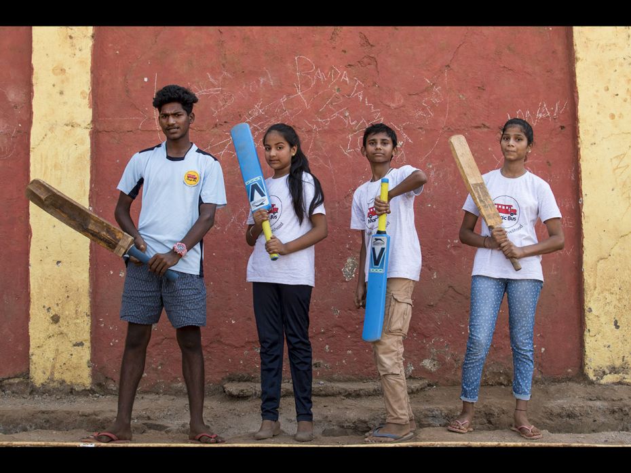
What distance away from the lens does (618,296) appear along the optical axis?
4.45m

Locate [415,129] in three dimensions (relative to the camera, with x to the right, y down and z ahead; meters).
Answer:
(0.64, -0.68, 4.57)

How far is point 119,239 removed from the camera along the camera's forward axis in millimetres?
3477

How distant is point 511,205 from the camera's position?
3.77 m

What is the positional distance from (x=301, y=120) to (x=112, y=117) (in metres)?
1.21

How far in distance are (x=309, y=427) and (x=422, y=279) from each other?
133 centimetres

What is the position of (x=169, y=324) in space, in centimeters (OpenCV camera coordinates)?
(-92, 55, 450)

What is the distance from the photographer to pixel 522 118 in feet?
15.1

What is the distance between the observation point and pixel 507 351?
451 centimetres

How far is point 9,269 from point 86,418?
111 cm

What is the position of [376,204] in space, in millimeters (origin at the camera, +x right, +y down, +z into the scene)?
(311, -162, 3609)

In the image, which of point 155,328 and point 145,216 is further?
point 155,328

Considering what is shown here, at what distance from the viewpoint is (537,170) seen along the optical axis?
15.0 ft

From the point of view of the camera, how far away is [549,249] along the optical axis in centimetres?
369

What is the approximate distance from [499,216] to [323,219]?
2.99 ft

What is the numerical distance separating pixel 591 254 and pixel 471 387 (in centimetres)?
135

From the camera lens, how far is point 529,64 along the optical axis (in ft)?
15.2

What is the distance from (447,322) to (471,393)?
814mm

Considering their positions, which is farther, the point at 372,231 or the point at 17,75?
the point at 17,75

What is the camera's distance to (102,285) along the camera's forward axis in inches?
178
